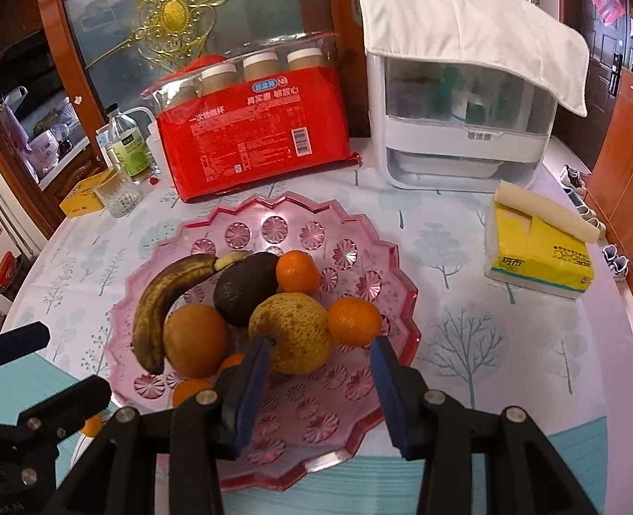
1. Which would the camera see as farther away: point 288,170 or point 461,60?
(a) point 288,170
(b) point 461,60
(a)
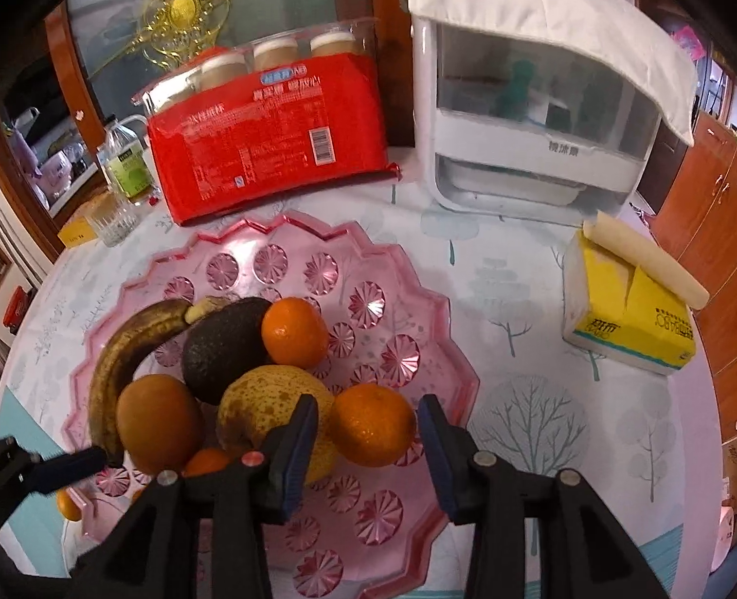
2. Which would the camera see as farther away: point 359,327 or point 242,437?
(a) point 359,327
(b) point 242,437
(a)
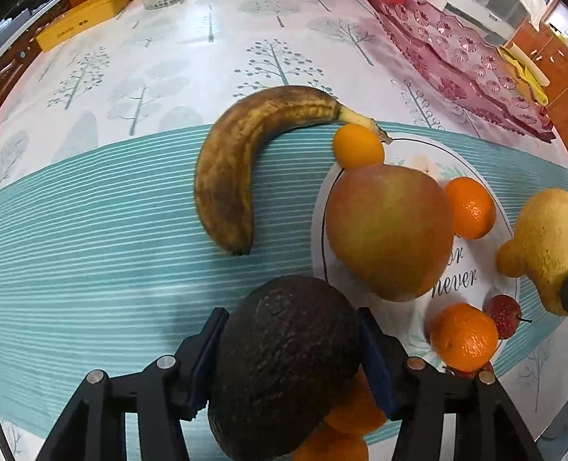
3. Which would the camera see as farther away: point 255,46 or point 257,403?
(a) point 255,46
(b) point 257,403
(a)
